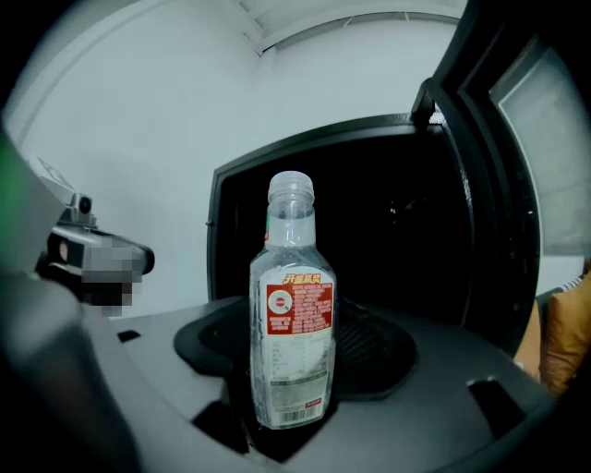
Of pixel (314, 343) and pixel (258, 127), the lower depth value goes to pixel (314, 343).
Of pixel (293, 217) and pixel (284, 345), the lower depth value goes to pixel (284, 345).
Of pixel (232, 143) and pixel (283, 198), the lower depth value goes to pixel (283, 198).
The distance from the camera to pixel (258, 268) comes out to 3.4 in.
